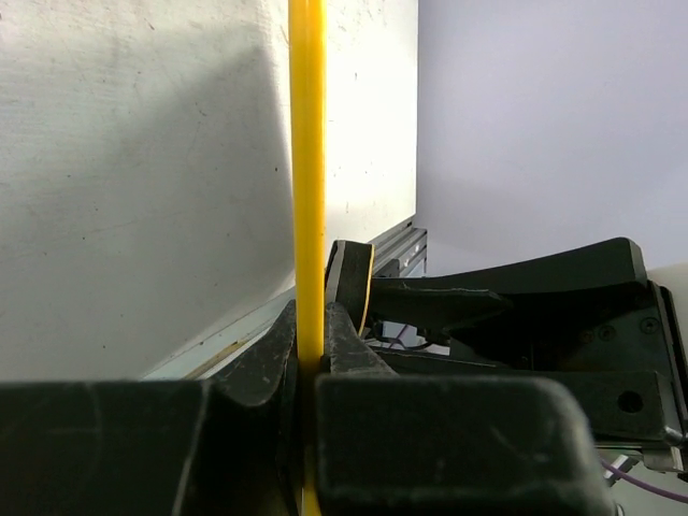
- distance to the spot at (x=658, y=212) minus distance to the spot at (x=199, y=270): 39 cm
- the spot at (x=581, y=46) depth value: 67 cm
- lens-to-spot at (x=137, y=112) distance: 24 cm
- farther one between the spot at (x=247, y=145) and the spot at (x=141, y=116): the spot at (x=247, y=145)
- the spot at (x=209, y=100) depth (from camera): 28 cm
